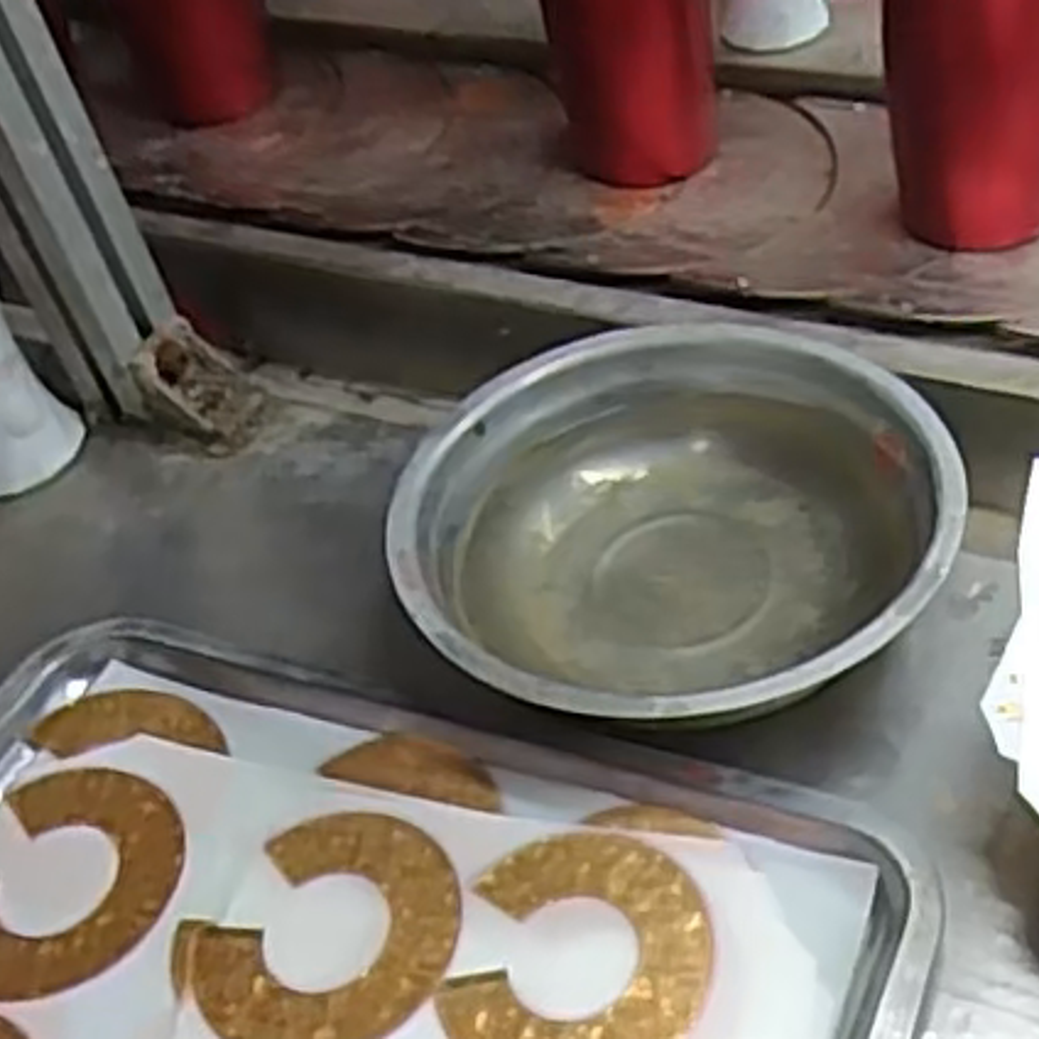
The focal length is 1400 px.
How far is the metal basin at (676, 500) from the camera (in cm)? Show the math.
Edge pixels: (383, 522), (968, 522)
True size ≈ 21.4 cm
Size in pixels = 968 - 383 = 585 px
Depth = focal length · true size / size in pixels = 1400 · 21.4 / 585 = 51.2 cm
